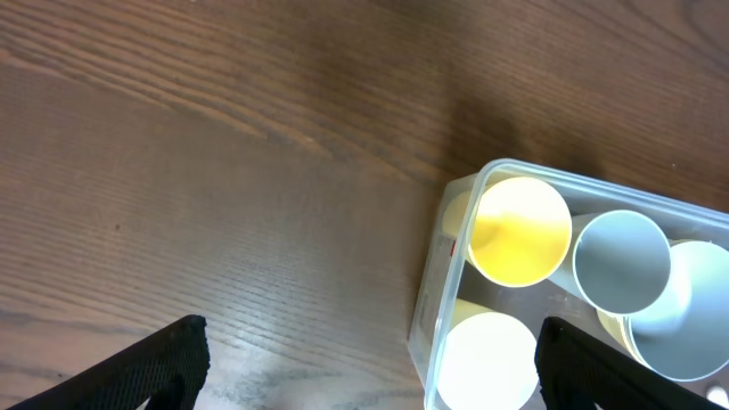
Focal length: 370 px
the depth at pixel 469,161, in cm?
34.0 cm

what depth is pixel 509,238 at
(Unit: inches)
12.5 in

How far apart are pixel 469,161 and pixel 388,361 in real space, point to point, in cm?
19.7 cm

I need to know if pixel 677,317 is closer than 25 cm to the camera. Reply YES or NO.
NO

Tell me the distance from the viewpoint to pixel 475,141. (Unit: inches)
13.4 in

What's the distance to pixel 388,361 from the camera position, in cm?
33.5 cm

